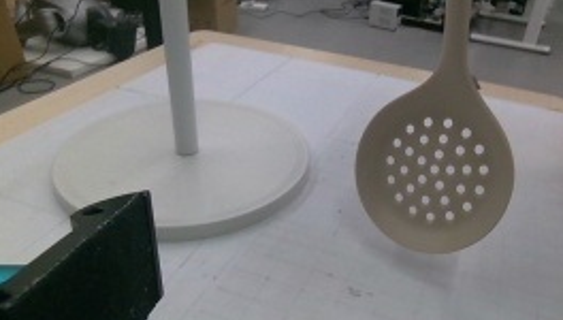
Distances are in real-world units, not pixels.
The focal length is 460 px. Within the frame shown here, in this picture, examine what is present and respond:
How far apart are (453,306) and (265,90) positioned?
353 millimetres

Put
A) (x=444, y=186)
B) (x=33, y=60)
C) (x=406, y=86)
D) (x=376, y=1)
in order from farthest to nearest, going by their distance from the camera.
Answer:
(x=376, y=1), (x=33, y=60), (x=406, y=86), (x=444, y=186)

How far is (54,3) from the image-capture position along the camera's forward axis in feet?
7.760

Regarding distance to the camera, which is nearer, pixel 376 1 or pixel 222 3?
pixel 222 3

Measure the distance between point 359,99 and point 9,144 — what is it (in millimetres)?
354

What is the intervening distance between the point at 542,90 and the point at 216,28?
178.7 centimetres

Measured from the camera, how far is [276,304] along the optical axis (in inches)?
11.03

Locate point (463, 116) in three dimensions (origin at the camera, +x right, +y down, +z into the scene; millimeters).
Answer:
(106, -25, 260)

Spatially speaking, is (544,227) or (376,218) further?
(544,227)

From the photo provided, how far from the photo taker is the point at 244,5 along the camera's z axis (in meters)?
3.418

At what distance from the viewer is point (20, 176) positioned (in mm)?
398

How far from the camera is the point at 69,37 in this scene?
2388 mm

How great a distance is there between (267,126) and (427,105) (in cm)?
20.9

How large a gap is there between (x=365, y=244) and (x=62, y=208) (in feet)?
0.743

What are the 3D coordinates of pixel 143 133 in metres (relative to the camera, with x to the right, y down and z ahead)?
(-0.123, -0.023, 0.437)

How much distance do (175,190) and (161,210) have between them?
0.025 m

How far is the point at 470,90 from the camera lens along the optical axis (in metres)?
0.254

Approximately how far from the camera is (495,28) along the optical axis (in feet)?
10.491

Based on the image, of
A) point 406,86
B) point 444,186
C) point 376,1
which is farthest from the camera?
point 376,1

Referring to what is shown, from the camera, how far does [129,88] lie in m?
0.555

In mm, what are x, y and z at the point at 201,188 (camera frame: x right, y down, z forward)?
(-60, 23, 364)

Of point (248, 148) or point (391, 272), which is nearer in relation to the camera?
point (391, 272)

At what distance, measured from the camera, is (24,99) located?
6.560 feet
